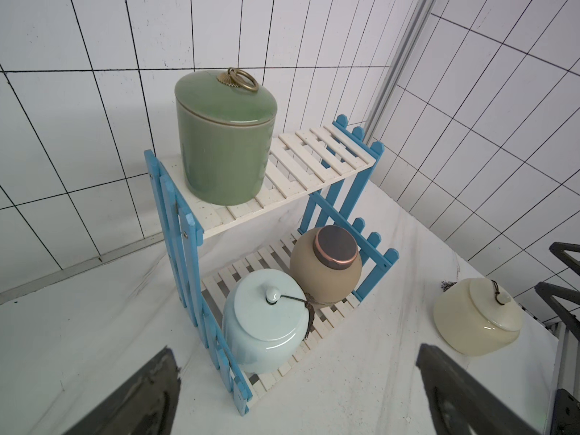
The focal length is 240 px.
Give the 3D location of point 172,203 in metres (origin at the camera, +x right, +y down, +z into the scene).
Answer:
(-0.107, -0.012, 0.222)

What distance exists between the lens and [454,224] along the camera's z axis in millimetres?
714

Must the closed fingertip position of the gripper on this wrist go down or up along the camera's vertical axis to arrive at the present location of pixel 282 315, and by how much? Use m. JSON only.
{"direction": "down", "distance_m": 0.070}

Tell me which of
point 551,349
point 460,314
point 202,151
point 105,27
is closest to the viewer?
point 202,151

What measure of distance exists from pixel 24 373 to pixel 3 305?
0.356 ft

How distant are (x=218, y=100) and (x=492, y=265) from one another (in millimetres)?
826

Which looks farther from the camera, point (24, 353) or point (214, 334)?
point (24, 353)

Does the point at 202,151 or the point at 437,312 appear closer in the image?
the point at 202,151

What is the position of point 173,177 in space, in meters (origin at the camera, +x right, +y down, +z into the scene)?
(-0.114, -0.037, 0.239)

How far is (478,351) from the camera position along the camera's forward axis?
1.514 feet

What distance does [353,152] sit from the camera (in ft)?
1.207

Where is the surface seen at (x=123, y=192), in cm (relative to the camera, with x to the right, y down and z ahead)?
(-27.2, -3.9, 40.1)

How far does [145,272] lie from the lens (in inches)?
17.52

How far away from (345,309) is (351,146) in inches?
11.83

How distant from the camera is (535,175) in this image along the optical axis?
0.553 meters

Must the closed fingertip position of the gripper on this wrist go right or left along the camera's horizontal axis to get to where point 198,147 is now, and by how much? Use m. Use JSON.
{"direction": "left", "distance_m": 0.073}

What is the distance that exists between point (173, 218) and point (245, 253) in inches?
11.39

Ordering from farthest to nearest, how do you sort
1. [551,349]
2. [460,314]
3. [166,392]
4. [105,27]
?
[551,349] > [460,314] > [105,27] > [166,392]

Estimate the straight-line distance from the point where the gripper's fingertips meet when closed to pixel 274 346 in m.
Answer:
0.236

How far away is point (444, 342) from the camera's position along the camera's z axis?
0.502 m

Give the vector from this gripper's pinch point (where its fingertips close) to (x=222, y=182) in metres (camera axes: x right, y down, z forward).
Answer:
(-0.060, -0.079, 0.117)

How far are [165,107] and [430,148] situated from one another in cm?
66.2

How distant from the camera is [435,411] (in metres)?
0.082

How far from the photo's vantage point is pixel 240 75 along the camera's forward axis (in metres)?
0.197

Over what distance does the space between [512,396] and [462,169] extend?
48.3 cm

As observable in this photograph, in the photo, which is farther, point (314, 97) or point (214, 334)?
point (314, 97)

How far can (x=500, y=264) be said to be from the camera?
2.189ft
